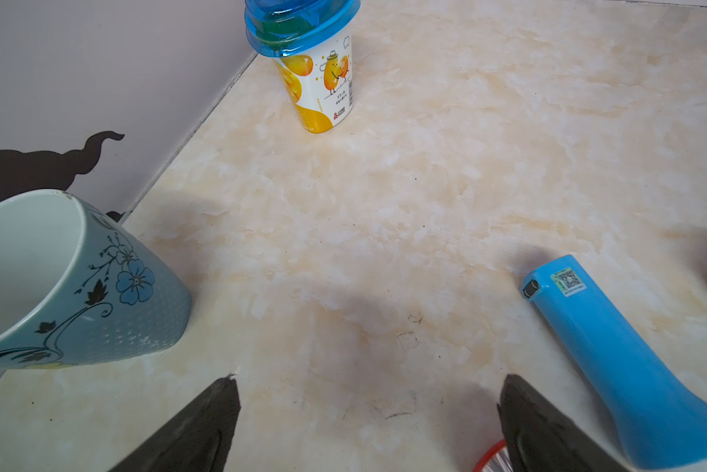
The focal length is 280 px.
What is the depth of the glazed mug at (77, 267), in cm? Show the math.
Actual span: about 8.3 cm
Opposite edges: (77, 198), (77, 364)
Apparent span = 364 - 198 = 166 px
Depth = focal length * actual span / apparent span = 280 * 8.3 / 166 = 14.0 cm
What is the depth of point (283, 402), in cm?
18.6
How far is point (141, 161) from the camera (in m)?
0.338
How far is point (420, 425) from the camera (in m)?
0.173
